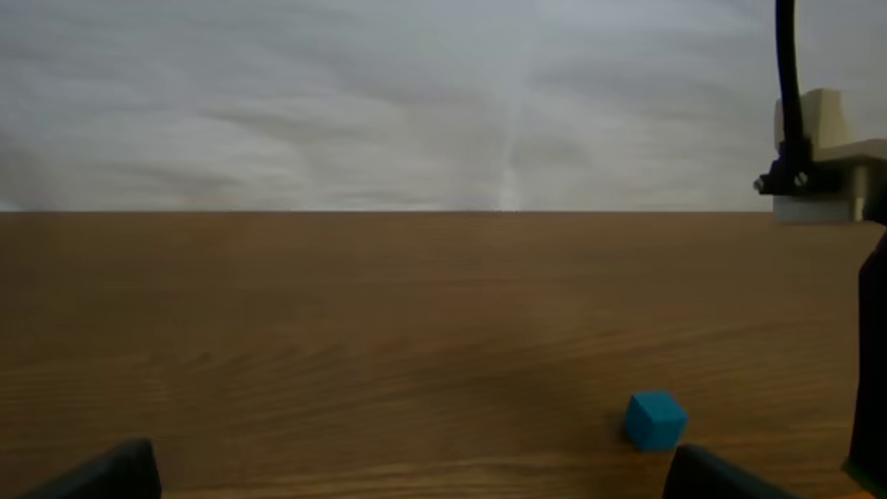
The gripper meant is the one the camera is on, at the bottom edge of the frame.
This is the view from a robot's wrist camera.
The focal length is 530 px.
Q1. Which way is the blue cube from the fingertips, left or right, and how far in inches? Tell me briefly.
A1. Looks like 5.7 inches right.

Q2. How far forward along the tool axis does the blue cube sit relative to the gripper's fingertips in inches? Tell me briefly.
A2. Around 7.7 inches forward.

